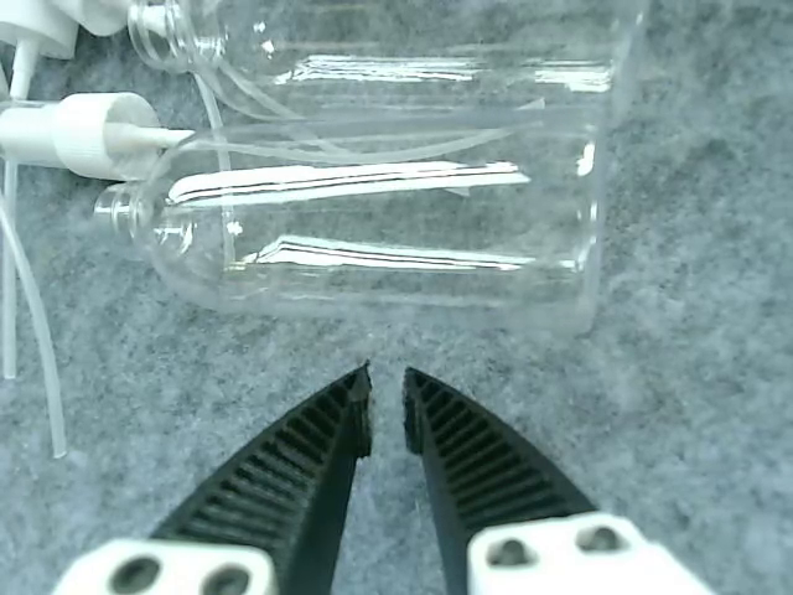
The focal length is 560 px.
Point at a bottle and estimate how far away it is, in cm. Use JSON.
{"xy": [459, 216], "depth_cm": 13.1}
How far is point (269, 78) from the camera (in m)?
0.145
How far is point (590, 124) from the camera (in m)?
0.124
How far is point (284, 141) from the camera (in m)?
0.143
